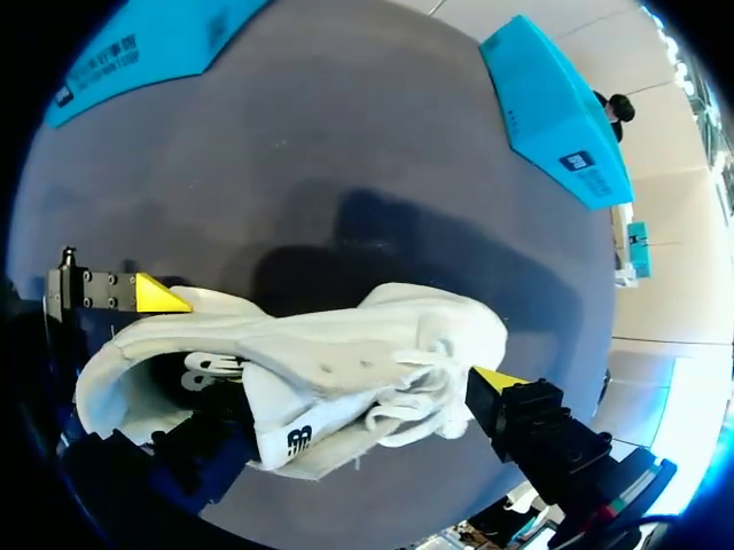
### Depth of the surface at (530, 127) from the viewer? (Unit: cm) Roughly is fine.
24 centimetres.

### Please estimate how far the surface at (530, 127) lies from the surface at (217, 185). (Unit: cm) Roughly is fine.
38 centimetres.

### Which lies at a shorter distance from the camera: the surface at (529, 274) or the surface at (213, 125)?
The surface at (213, 125).

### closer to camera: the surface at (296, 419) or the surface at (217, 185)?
The surface at (296, 419).

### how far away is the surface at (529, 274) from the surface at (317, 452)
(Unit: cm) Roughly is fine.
31 centimetres.

